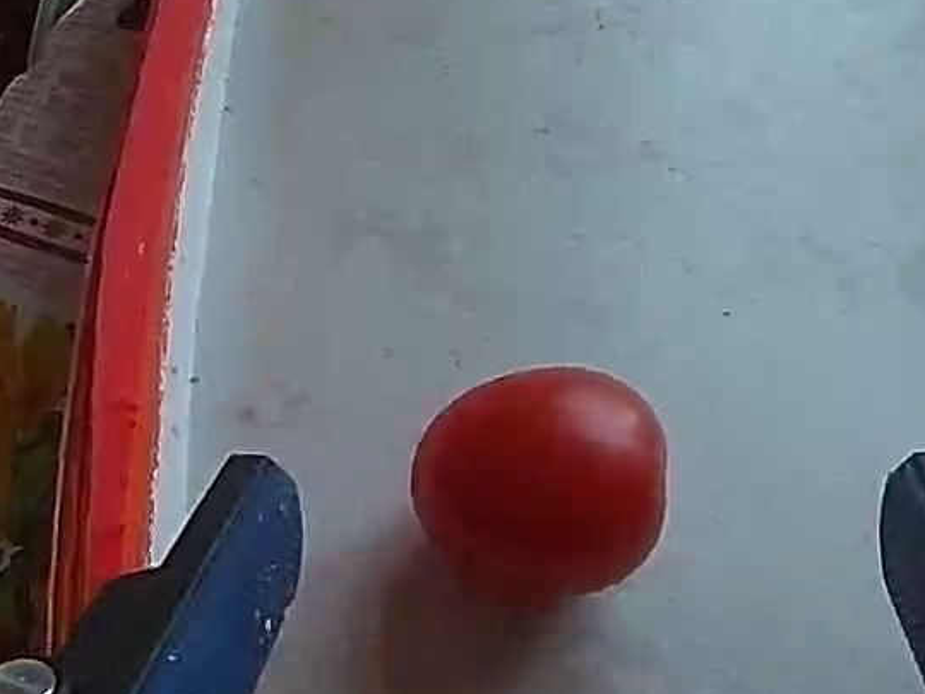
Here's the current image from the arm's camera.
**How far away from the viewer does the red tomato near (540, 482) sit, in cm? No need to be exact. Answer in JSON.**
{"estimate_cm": 13}

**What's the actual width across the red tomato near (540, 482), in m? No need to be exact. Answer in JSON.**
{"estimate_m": 0.03}

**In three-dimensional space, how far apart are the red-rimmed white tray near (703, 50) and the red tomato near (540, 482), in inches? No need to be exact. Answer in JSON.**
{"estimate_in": 5}

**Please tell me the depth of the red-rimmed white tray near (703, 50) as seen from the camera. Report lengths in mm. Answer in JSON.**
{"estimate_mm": 225}

